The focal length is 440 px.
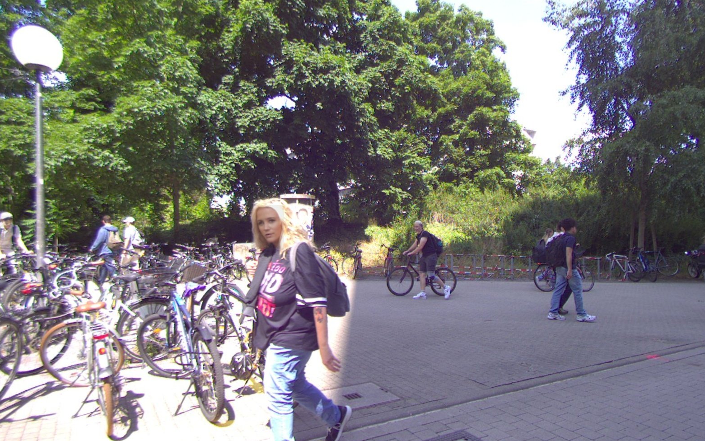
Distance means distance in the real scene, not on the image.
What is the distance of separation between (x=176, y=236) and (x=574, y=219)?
54.7 feet

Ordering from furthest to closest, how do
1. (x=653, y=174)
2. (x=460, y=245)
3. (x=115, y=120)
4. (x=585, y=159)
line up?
(x=585, y=159)
(x=460, y=245)
(x=653, y=174)
(x=115, y=120)

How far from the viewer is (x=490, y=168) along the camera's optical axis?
83.1 feet

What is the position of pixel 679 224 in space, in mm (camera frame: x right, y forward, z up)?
(13963, 19094, -183)

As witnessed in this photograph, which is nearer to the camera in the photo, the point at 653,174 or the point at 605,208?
the point at 653,174

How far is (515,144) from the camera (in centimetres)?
2913

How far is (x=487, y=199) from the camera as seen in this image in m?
21.5

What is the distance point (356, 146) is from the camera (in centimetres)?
1634

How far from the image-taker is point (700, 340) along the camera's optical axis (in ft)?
21.3

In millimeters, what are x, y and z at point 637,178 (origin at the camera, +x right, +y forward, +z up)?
(10743, 16917, 1528)

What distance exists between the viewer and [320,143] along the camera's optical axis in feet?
54.2

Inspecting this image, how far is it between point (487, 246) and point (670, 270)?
6795 millimetres

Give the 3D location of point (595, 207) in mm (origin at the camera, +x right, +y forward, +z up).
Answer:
(9878, 18167, 509)

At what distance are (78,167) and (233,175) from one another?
16.9 feet

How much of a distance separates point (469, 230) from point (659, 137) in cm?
757

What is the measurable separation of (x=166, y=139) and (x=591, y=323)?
45.9 ft

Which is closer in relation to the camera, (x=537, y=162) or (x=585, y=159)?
(x=585, y=159)

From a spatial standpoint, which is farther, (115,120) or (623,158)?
(623,158)

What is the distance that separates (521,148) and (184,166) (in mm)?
22627

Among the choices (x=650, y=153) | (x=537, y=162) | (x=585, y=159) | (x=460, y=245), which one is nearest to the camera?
(x=650, y=153)

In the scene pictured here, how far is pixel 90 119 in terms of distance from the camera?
1337 cm

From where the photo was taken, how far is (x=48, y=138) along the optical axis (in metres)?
13.9

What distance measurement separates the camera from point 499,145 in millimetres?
30010
